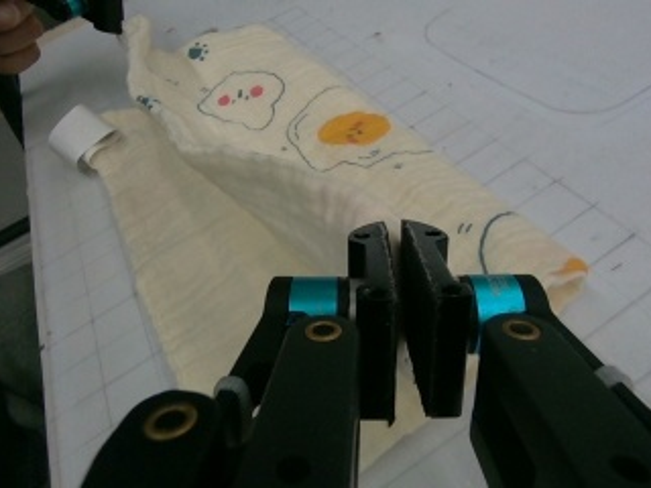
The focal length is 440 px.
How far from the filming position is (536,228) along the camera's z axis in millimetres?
178

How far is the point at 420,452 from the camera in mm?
142

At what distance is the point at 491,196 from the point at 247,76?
19.1 cm

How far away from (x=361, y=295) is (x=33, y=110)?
41.4 centimetres

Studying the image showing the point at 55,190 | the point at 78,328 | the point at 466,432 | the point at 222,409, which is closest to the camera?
the point at 222,409

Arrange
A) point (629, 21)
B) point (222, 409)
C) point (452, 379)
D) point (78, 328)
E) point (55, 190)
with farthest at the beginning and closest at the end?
point (55, 190) > point (629, 21) > point (78, 328) > point (452, 379) > point (222, 409)

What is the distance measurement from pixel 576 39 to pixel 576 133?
0.260 ft

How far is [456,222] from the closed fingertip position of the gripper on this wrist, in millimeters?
89

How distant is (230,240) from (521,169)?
0.471 feet

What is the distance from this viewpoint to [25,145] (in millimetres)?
349

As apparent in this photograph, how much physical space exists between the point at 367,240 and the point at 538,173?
0.13 m

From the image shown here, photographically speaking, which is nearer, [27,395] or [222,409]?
[222,409]

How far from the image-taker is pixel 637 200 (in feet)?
0.57

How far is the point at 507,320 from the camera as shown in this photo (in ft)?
0.23

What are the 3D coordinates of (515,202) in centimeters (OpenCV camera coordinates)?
(8.3, -1.8, 18.9)

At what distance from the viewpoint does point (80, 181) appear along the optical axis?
0.973ft

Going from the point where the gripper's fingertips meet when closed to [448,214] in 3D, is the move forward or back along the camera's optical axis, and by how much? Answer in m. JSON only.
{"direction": "forward", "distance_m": 0.080}

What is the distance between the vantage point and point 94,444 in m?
0.18

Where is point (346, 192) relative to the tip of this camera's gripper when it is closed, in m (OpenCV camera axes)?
(-0.007, -0.025, 0.048)

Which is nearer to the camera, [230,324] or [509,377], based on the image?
[509,377]

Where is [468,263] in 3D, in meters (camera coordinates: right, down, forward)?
(0.057, 0.008, 0.174)

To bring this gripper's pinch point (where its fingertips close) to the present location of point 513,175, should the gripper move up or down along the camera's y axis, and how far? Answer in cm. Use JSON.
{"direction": "up", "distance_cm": 3.8}

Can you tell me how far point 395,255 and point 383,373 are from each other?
0.04 m

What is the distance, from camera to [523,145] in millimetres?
207

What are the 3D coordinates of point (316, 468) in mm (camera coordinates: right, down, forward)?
(-1, 23, 45)

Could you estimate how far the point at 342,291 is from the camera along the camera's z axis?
8.6 centimetres

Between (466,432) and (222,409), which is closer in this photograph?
(222,409)
